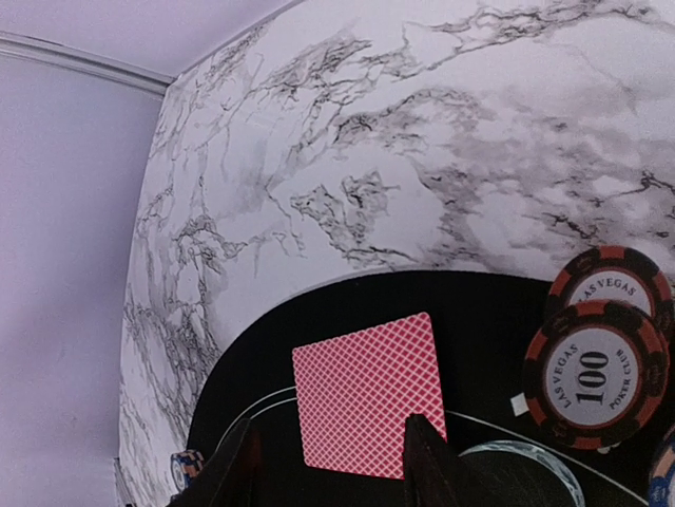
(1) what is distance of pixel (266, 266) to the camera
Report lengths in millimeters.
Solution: Maybe 220 millimeters.
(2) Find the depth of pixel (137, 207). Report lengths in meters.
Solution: Close to 0.501 meters.
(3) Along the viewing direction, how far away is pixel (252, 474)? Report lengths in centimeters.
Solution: The depth is 8.5 centimeters.
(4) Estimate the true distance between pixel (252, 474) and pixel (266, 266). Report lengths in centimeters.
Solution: roughly 14.6 centimeters
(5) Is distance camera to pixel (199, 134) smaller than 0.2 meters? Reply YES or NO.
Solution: NO.
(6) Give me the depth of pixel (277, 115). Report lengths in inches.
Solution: I'd say 9.2 inches.
